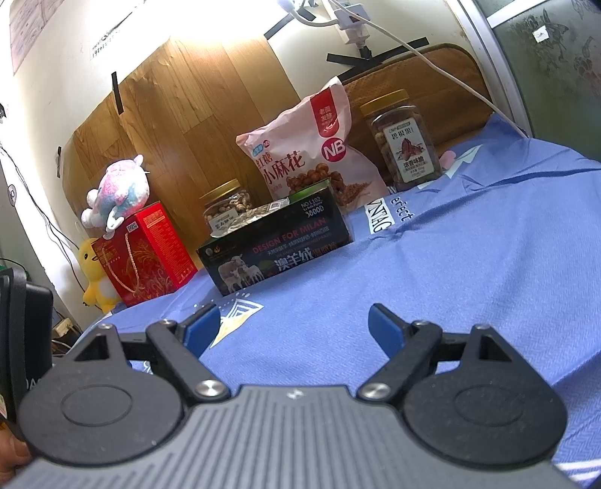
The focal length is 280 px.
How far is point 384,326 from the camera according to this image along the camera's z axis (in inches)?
4.06

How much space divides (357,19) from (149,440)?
0.508 metres

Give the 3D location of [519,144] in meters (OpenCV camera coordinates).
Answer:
(0.348, -0.153, 0.309)

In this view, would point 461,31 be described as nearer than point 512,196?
No

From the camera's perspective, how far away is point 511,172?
27.3 cm

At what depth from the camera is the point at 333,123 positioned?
403 mm

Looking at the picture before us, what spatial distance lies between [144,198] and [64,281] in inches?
18.35

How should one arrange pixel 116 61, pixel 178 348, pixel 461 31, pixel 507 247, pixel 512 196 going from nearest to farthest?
pixel 178 348 → pixel 507 247 → pixel 512 196 → pixel 461 31 → pixel 116 61

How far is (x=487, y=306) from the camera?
0.153 metres

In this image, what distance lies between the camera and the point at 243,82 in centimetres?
43.5

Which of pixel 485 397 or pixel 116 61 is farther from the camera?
pixel 116 61

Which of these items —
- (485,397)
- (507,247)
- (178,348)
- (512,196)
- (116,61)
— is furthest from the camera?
(116,61)

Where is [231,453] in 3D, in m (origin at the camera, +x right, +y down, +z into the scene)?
(-0.012, 0.039, 0.040)

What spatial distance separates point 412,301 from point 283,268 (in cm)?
17.8

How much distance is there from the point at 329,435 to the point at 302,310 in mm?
223

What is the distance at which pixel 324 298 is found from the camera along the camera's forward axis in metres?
0.267

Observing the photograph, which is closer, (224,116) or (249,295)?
(249,295)

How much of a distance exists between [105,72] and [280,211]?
634mm

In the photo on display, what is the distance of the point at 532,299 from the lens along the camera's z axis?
0.132 meters

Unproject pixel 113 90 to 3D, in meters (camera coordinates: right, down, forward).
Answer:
(-0.434, -0.365, 0.490)

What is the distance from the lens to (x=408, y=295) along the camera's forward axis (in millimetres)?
212

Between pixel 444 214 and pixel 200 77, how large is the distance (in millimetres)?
482

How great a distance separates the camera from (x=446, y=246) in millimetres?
235
